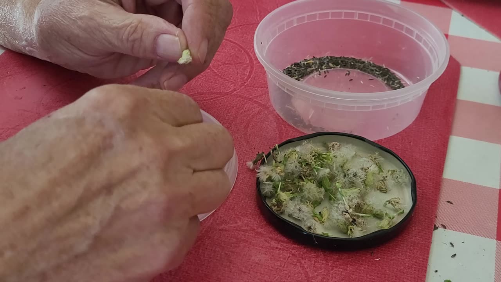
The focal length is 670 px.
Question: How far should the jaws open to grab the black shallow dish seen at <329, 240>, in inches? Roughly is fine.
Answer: 3

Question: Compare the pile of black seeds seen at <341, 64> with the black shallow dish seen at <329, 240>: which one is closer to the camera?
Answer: black shallow dish

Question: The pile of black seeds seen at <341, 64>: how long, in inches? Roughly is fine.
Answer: 3

